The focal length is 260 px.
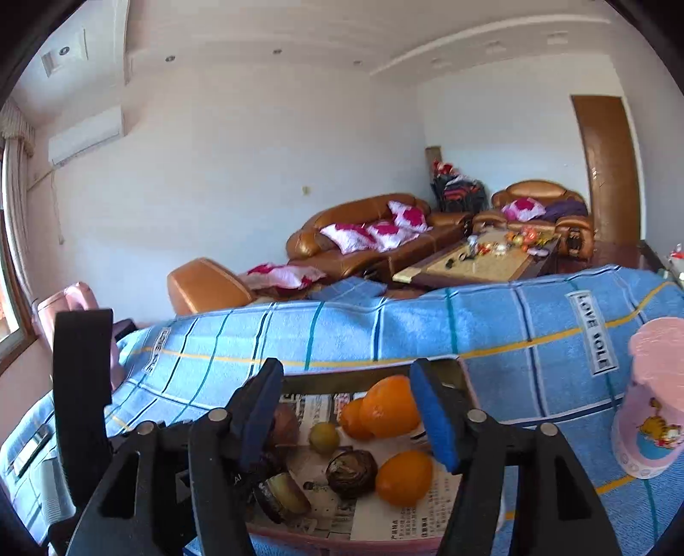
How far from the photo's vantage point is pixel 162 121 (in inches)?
61.58

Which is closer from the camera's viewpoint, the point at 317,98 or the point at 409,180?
the point at 317,98

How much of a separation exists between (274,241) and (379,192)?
5.212 ft

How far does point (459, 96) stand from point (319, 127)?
2.435 meters

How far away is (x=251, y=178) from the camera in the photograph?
2.245m

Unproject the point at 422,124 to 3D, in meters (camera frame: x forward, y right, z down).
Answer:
(3.653, 1.315, -2.891)

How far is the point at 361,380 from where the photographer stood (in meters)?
0.230

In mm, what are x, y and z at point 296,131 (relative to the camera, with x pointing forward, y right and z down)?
(2433, -526, -1771)

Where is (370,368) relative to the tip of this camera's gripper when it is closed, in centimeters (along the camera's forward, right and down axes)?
(9.4, 2.1, 2.8)

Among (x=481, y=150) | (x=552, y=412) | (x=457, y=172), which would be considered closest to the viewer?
(x=552, y=412)

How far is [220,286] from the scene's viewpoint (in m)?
1.096

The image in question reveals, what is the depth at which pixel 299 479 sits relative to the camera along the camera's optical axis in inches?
6.55

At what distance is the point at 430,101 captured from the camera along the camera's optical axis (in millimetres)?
3337

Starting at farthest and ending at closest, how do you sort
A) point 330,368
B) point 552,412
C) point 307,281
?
point 307,281
point 330,368
point 552,412

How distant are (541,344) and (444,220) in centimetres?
314.9

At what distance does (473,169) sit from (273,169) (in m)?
2.969

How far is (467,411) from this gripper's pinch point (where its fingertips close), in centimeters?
6.6

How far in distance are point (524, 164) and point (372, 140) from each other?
222.7cm

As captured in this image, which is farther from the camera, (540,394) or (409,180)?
(409,180)

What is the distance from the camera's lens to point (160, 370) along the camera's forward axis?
1.127 ft

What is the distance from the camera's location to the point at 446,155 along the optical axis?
11.872ft

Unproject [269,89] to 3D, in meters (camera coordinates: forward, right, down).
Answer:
(2.123, -0.818, -2.227)

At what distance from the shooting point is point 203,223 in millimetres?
2033

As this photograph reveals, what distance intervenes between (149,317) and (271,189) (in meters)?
1.675

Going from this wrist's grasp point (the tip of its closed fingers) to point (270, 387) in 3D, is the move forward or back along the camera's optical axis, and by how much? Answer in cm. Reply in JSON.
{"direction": "back", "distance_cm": 3.2}

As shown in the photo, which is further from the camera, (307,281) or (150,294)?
(150,294)

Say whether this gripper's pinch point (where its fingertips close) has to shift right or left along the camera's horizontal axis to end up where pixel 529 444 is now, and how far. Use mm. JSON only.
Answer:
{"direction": "right", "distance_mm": 59}
